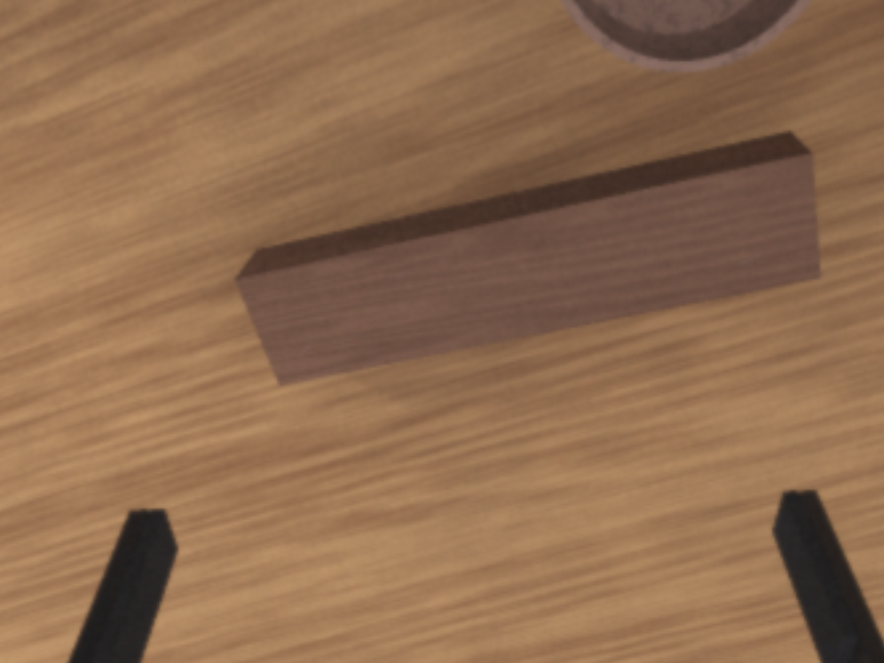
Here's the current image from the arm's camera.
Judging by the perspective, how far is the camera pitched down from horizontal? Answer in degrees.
62°
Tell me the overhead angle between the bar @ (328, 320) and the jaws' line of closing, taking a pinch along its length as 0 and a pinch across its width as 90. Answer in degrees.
13°
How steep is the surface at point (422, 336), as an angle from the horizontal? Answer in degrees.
0°
